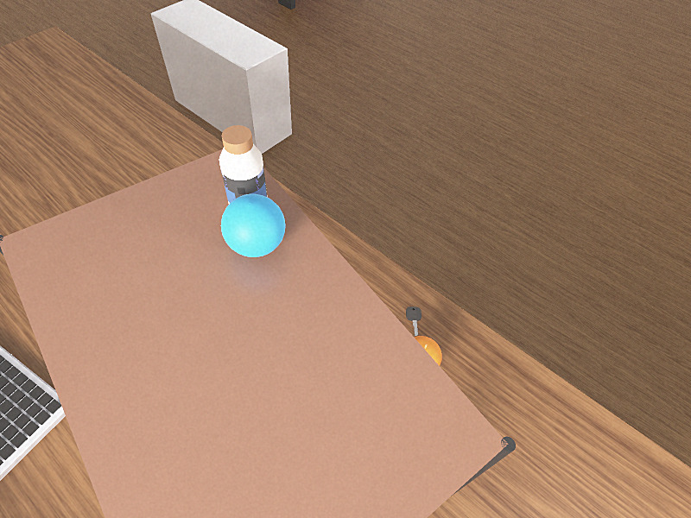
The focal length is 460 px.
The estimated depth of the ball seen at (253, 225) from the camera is 0.455 meters.
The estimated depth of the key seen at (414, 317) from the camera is 0.817 meters.
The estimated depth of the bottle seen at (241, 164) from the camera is 0.475 meters.
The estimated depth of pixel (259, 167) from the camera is 0.490 meters.
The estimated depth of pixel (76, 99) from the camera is 1.135 meters.
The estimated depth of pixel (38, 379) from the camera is 0.708 meters.
